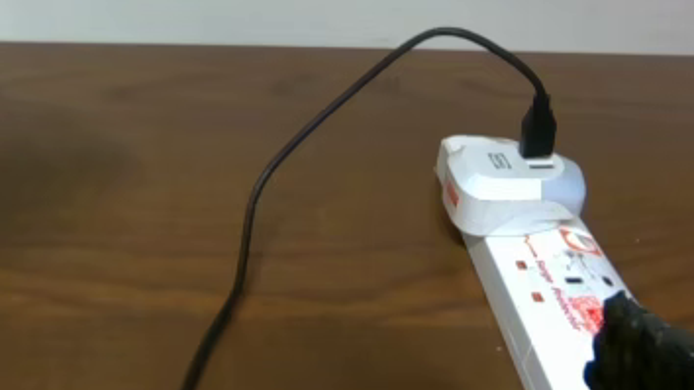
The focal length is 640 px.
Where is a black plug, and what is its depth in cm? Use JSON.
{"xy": [540, 126], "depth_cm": 33.2}
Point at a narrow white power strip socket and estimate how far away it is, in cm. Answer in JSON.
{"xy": [547, 275], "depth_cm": 31.2}
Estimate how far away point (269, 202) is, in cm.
40.8
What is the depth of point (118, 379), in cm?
29.2
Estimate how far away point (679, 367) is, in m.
0.074
